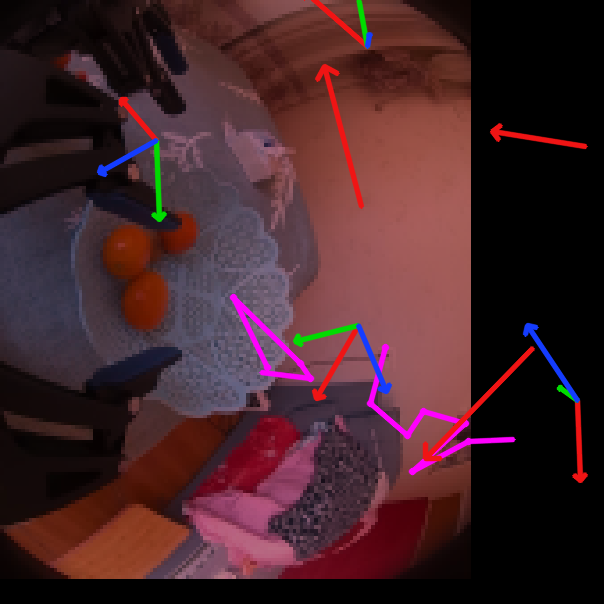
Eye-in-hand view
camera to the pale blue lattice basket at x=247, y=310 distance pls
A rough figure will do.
25 cm
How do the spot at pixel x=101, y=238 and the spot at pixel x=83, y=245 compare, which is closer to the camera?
the spot at pixel x=83, y=245
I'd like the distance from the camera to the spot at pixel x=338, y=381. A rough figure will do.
127 cm
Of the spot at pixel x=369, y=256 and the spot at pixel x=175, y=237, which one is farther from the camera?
the spot at pixel x=369, y=256
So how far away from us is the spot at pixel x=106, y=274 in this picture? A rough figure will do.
14 cm
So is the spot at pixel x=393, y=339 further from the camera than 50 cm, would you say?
yes
